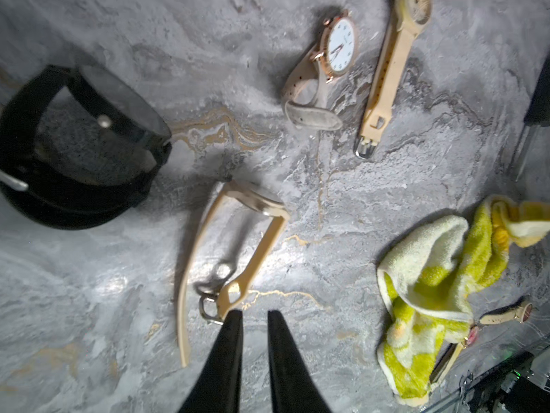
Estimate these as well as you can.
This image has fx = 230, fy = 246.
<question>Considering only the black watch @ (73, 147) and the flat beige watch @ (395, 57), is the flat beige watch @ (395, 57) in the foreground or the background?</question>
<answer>the background</answer>
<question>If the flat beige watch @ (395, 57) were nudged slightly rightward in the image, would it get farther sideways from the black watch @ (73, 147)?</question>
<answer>yes</answer>
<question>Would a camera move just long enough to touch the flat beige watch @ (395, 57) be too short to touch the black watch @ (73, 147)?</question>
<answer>no</answer>
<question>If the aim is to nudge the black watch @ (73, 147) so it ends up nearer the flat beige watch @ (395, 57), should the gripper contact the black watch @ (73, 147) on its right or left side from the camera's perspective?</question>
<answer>left</answer>
